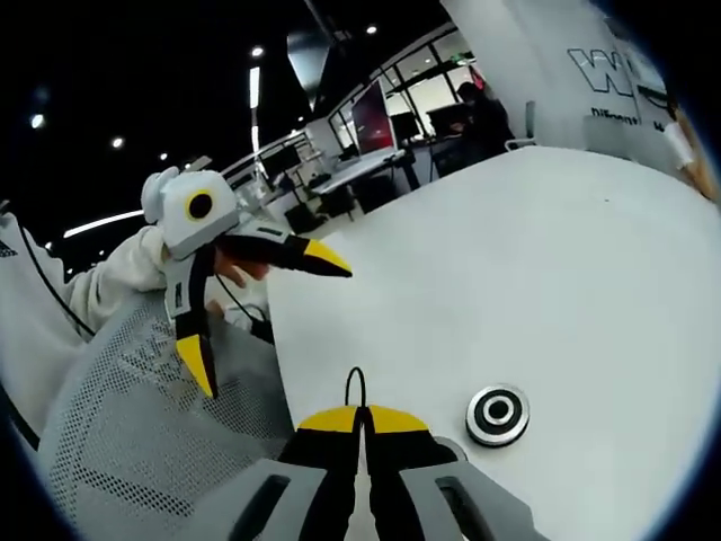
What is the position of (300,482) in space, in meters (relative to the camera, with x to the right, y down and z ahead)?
(-0.016, 0.051, 0.045)

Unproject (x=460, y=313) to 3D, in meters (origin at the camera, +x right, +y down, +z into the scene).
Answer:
(0.093, 0.026, 0.215)

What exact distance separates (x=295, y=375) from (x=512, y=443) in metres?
0.210

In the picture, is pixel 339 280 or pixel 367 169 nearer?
pixel 339 280

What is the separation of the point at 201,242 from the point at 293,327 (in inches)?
6.65

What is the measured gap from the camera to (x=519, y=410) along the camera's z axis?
107 mm

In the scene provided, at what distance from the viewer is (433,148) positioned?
1623 millimetres

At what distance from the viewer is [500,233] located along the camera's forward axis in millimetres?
290

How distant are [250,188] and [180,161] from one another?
160.7 centimetres

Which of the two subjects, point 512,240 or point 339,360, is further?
point 512,240

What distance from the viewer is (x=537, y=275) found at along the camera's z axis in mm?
204

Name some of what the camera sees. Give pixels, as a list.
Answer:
- ring (355, 390)

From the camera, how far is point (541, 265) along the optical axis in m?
0.212

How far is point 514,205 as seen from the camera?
1.109 ft

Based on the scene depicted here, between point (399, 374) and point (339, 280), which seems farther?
point (339, 280)

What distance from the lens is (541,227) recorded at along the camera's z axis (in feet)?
0.859

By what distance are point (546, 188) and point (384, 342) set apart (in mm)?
444

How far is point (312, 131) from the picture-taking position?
4.129m
